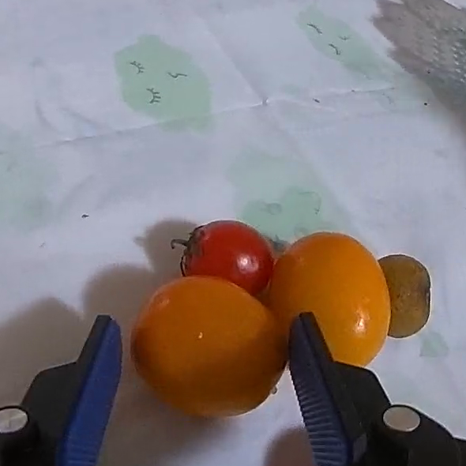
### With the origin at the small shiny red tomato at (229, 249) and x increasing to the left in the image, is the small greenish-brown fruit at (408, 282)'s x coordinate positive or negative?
Negative.

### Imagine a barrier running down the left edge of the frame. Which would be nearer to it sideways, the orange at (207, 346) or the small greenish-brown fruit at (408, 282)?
The orange.

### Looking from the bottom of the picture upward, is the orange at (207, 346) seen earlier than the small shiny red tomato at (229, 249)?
Yes.

